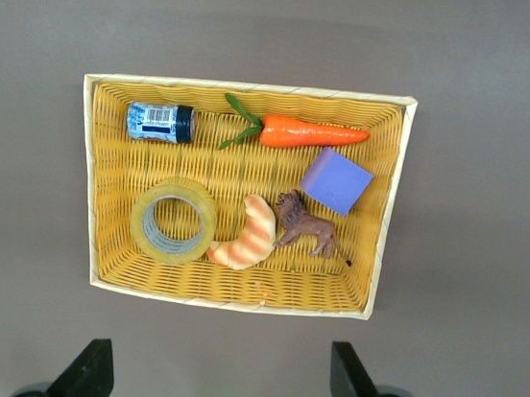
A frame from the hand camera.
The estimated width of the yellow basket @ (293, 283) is 38.4 cm.
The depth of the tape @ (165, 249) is 50.8 cm.
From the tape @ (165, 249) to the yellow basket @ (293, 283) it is 18.7 cm.
